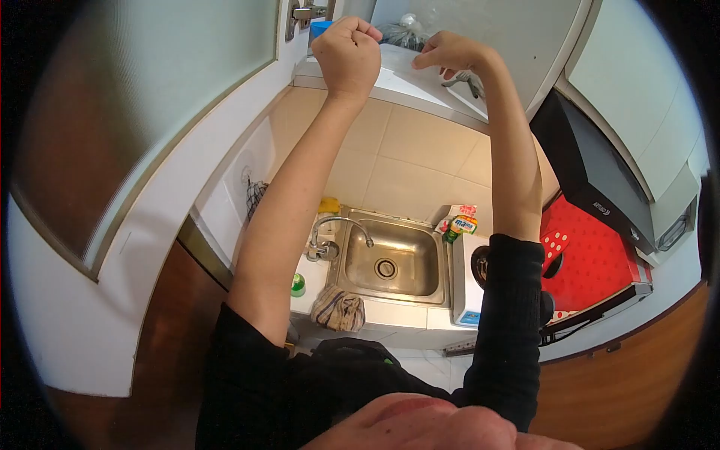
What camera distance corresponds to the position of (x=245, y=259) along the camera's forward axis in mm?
233

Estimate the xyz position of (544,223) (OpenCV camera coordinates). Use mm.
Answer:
(839, -18, 820)

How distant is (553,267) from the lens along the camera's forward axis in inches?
28.44

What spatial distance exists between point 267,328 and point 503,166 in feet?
1.106

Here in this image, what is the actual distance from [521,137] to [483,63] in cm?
10.2

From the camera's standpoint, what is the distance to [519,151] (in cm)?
22.1

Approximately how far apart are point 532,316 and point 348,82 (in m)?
0.328

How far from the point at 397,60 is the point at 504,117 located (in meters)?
0.203

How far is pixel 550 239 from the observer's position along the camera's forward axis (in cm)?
77.5

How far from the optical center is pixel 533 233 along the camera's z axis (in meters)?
0.238

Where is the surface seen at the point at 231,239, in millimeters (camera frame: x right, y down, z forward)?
(-177, 15, 279)

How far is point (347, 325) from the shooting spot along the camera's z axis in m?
0.713

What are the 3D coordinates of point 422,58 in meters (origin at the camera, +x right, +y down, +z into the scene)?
(0.086, -0.238, 0.252)

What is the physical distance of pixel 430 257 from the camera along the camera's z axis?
3.305ft

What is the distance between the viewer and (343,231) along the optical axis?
3.051 feet

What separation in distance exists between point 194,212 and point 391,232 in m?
0.933

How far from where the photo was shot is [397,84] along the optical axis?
0.281 m
